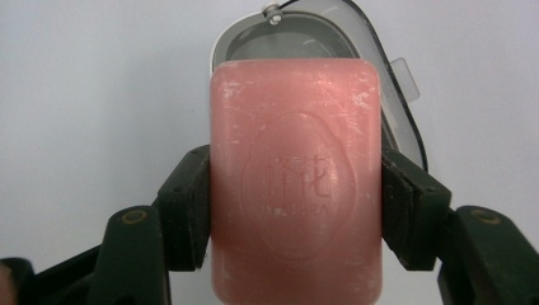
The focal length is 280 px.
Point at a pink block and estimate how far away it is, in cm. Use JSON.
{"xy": [296, 217], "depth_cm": 8.3}
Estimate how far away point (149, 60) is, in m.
0.188
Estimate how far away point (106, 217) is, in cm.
18.0
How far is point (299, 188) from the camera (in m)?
0.083
